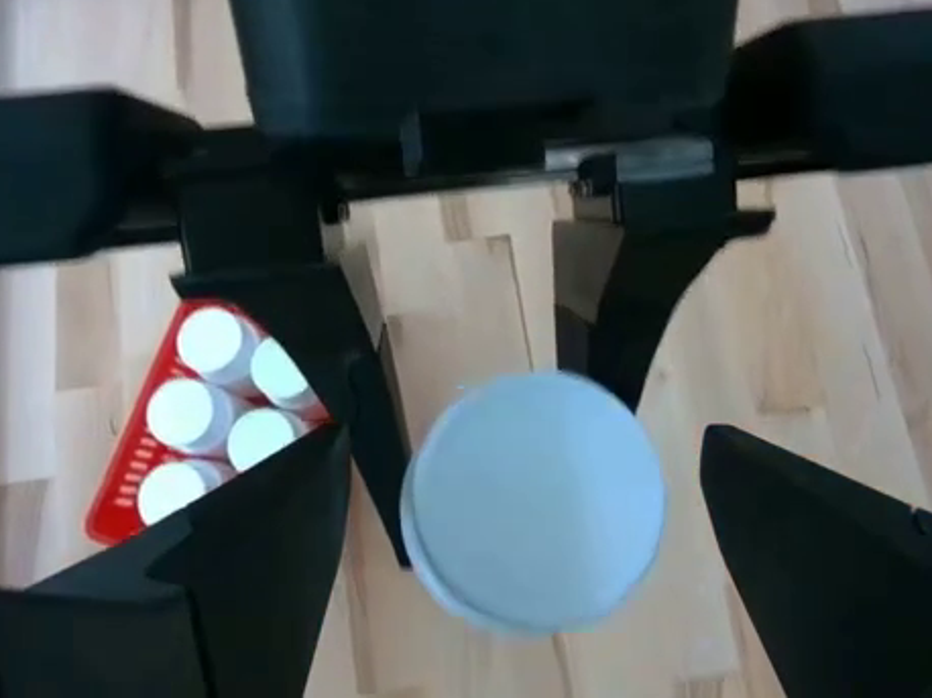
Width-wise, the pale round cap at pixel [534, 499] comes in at 0.036 meters.
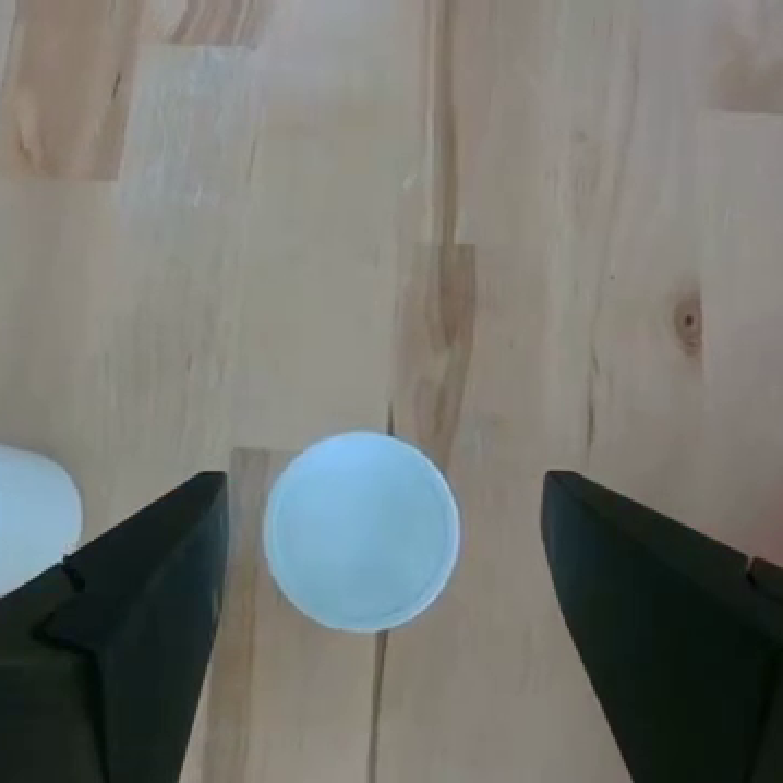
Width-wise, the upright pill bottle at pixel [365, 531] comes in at 0.035 meters.
